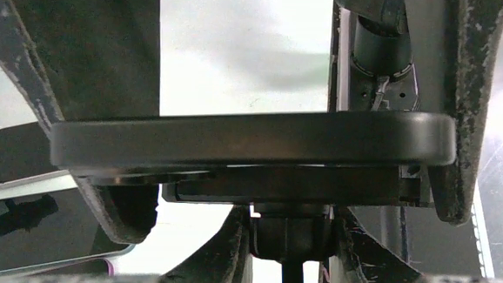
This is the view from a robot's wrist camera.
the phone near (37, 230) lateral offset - 234 mm to the left
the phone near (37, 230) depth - 328 mm
